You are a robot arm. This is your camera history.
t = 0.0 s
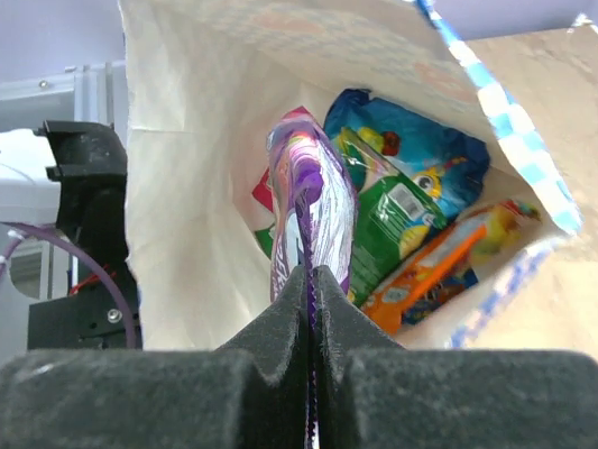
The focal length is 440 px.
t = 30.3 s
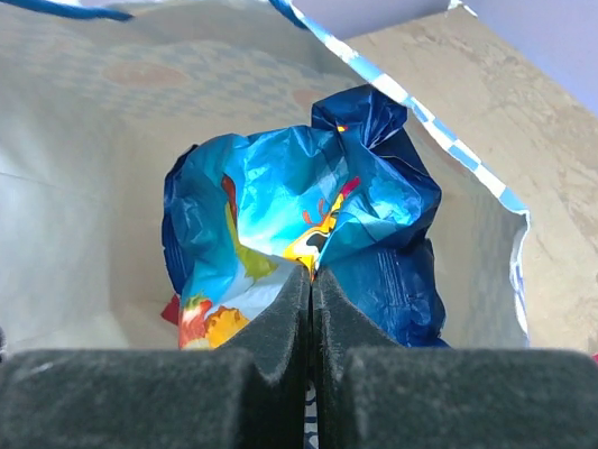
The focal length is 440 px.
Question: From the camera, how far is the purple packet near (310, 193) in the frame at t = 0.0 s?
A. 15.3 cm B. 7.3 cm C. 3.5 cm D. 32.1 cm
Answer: A

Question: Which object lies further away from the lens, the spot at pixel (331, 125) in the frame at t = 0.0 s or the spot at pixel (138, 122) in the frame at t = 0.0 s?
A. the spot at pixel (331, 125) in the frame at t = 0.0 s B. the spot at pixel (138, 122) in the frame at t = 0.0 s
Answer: A

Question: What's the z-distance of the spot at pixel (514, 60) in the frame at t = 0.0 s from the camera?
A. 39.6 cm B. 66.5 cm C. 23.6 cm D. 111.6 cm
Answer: B

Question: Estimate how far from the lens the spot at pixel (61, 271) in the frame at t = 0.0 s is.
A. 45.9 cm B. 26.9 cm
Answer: A

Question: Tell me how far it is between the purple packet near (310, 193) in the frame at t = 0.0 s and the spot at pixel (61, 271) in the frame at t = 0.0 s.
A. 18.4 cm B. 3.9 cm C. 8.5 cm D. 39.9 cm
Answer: D

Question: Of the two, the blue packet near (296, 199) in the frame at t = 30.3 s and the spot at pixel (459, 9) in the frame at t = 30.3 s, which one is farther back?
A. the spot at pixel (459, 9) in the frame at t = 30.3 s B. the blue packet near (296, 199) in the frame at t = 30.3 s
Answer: A

